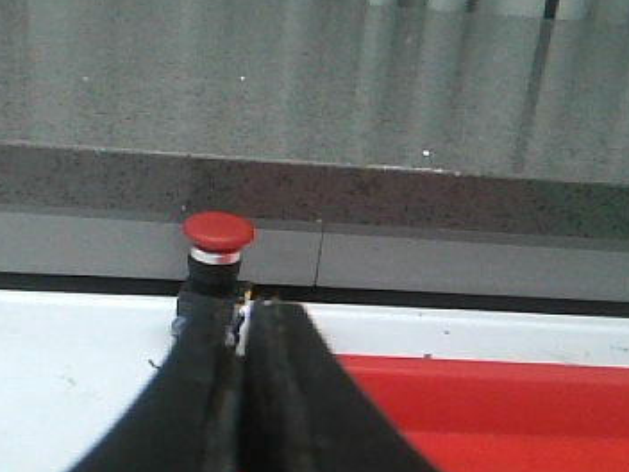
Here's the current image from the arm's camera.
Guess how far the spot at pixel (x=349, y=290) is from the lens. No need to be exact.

0.58 meters

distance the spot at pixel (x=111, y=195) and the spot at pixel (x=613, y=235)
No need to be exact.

0.32 meters

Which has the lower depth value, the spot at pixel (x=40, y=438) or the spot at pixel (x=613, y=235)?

The spot at pixel (x=40, y=438)

